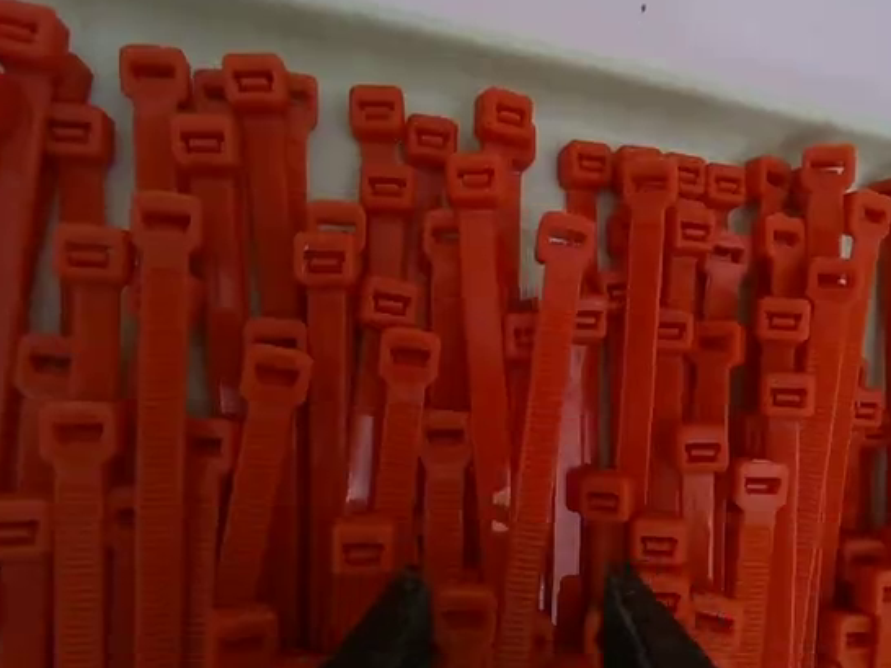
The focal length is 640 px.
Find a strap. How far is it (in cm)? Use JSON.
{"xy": [208, 154], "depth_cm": 9.5}
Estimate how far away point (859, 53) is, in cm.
14.8
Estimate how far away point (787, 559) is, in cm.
11.2
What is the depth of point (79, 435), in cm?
8.8
